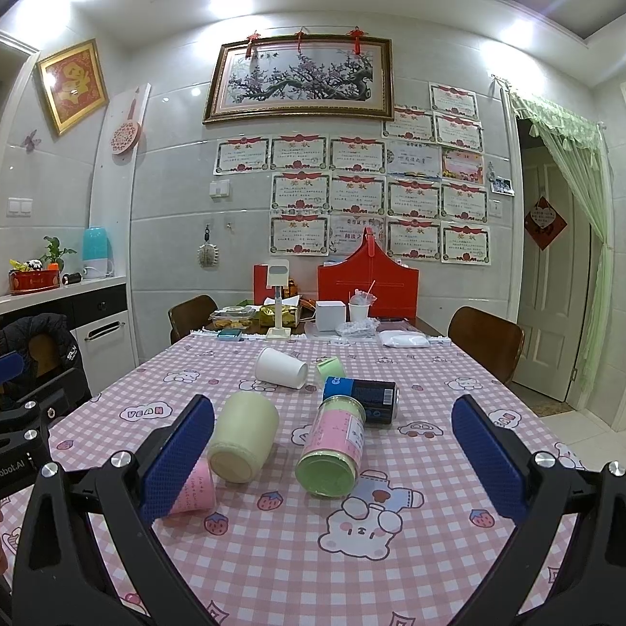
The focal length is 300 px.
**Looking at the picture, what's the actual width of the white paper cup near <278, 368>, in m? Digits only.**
0.061

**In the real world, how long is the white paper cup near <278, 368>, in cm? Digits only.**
10.2

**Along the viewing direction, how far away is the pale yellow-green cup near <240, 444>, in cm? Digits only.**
28.5

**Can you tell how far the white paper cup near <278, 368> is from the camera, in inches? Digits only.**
21.7

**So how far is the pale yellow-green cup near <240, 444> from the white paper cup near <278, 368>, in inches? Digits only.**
10.6

